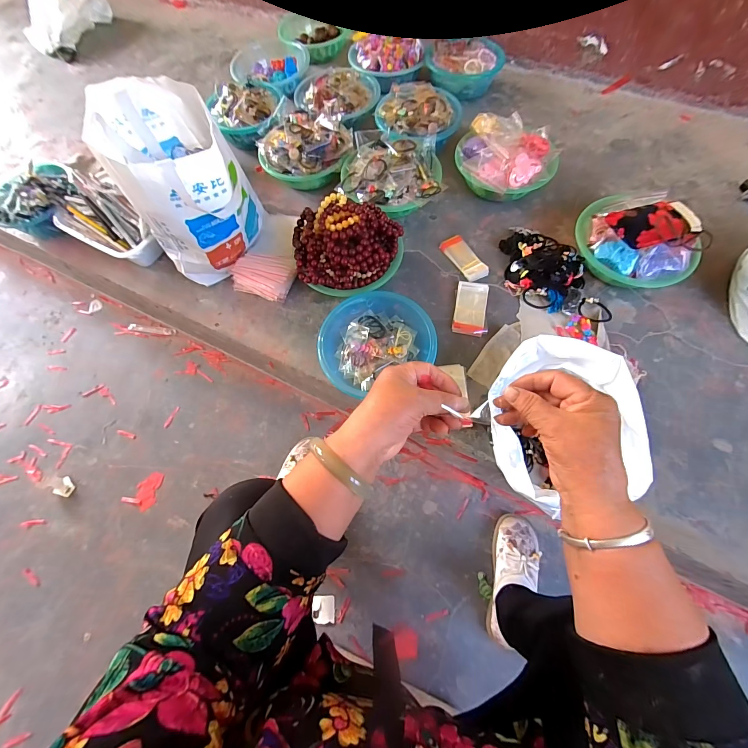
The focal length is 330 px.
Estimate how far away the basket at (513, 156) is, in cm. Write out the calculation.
Opposite edges: (454, 158), (559, 158)
Actual span ~ 26.1 cm
Span in pixels = 559 - 454 = 105 px
Depth = focal length * actual span / span in pixels = 330 * 26.1 / 105 = 82.0 cm
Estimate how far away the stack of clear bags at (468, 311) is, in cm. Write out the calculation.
Opposite edges: (473, 282), (468, 335)
Actual span ~ 11.6 cm
Span in pixels = sqrt((473 - 468)**2 + (335 - 282)**2) = 53 px
Depth = focal length * actual span / span in pixels = 330 * 11.6 / 53 = 72.2 cm
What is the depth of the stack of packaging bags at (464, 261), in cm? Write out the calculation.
Opposite edges: (447, 239), (482, 278)
Actual span ~ 12.4 cm
Span in pixels = sqrt((482 - 447)**2 + (278 - 239)**2) = 52 px
Depth = focal length * actual span / span in pixels = 330 * 12.4 / 52 = 78.7 cm
